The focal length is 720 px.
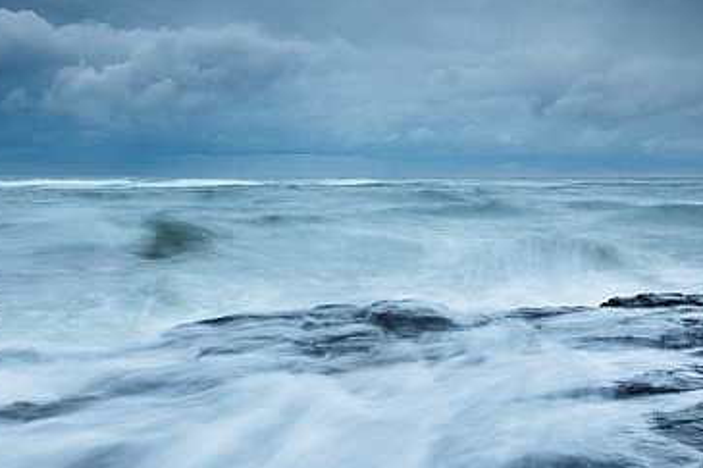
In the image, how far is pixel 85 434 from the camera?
13.5 feet

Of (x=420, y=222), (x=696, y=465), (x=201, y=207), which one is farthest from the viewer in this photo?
(x=201, y=207)

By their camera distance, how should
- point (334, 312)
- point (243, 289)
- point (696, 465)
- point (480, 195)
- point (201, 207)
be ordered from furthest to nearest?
1. point (480, 195)
2. point (201, 207)
3. point (243, 289)
4. point (334, 312)
5. point (696, 465)

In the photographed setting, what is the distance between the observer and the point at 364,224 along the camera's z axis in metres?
20.1

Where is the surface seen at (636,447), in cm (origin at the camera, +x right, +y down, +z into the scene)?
(134, 102, 355)

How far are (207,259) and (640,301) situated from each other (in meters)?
7.87

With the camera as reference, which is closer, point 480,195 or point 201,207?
point 201,207

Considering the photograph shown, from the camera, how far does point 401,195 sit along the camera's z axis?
122ft

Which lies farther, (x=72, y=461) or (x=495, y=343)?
(x=495, y=343)

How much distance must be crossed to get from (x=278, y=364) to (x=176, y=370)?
31.4 inches

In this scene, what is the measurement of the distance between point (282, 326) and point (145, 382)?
1.79 meters

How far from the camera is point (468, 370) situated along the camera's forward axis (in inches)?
212

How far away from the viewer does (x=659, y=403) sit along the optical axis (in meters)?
4.23

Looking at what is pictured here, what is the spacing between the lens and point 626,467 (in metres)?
3.34

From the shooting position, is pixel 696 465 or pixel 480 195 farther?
pixel 480 195

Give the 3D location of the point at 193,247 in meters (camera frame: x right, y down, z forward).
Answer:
(-3.26, 0.29, 14.53)

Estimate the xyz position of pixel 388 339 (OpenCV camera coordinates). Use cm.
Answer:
(29, 91, 616)

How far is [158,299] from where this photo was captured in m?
9.22

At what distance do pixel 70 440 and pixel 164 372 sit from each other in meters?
1.39

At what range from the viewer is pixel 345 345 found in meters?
5.97

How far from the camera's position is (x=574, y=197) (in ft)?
121

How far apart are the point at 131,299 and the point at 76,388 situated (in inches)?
166

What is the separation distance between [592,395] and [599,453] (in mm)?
1021
